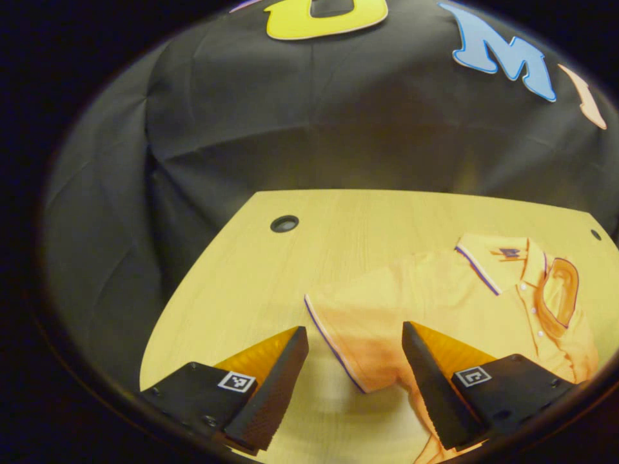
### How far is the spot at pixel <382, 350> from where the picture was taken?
About 16.9cm.

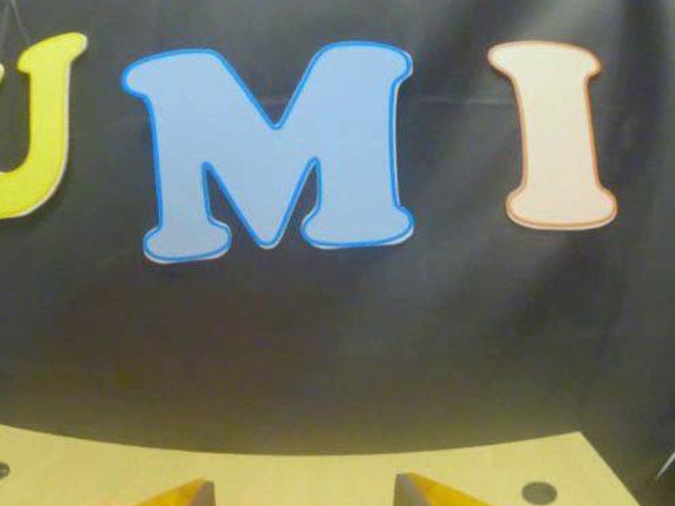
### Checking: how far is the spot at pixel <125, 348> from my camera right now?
About 57.0cm.

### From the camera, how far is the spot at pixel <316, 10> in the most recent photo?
About 50.7cm.

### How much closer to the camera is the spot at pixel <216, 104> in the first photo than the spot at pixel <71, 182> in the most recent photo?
12.1cm.

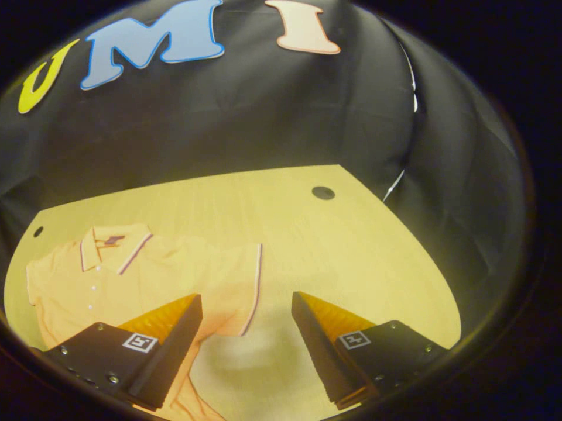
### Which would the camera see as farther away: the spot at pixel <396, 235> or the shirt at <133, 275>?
The spot at pixel <396, 235>.

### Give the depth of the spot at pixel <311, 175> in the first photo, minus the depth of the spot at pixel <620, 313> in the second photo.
-9.7cm.

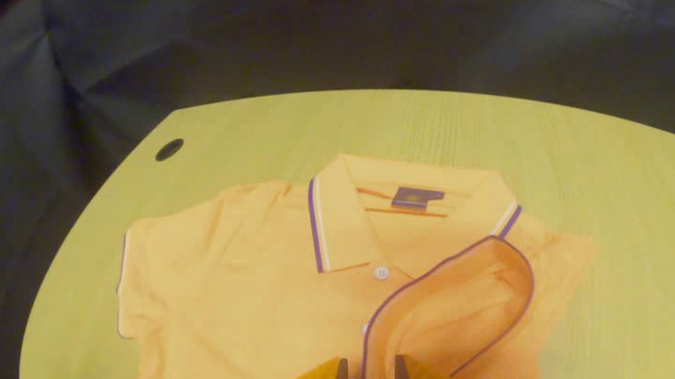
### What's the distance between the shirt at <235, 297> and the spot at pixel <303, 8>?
About 41.2cm.

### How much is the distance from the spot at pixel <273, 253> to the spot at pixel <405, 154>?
About 17.2cm.

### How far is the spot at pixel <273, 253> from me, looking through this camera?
About 22.5cm.

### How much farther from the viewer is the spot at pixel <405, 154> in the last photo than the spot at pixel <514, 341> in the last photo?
About 16.3cm.

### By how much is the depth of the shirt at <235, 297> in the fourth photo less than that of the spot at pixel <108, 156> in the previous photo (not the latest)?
12.5cm.

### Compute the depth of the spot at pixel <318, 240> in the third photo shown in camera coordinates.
About 30.0cm.

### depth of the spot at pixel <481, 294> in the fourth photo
About 16.5cm.

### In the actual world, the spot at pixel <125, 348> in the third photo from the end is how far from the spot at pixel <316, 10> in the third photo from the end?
About 60.7cm.

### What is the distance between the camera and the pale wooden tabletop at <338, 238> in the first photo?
About 34.3cm.

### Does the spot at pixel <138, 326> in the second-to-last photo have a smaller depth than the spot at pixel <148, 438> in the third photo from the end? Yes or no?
Yes.

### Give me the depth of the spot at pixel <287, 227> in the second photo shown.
About 55.7cm.

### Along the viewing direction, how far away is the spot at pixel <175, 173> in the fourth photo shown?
About 35.8cm.

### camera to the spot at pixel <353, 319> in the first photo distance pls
About 20.3cm.

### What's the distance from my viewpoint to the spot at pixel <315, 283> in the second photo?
About 57.3cm.

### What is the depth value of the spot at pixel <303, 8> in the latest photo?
About 35.1cm.

